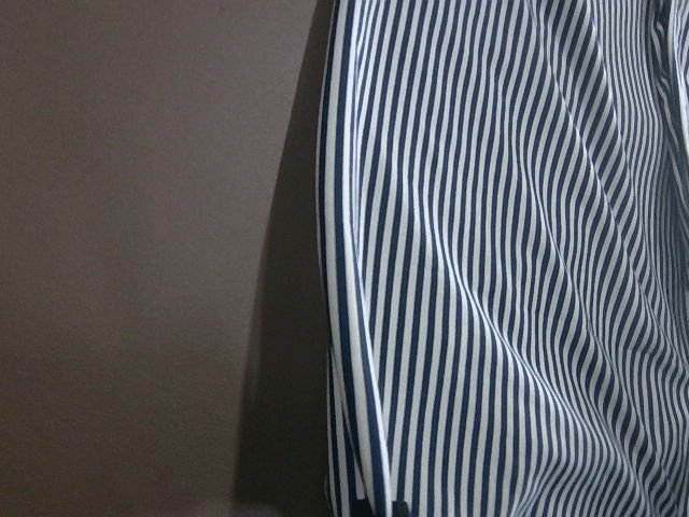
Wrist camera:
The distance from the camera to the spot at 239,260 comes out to 6.8 inches.
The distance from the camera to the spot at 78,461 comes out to 5.6 inches.
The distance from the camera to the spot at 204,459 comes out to 6.2 inches.
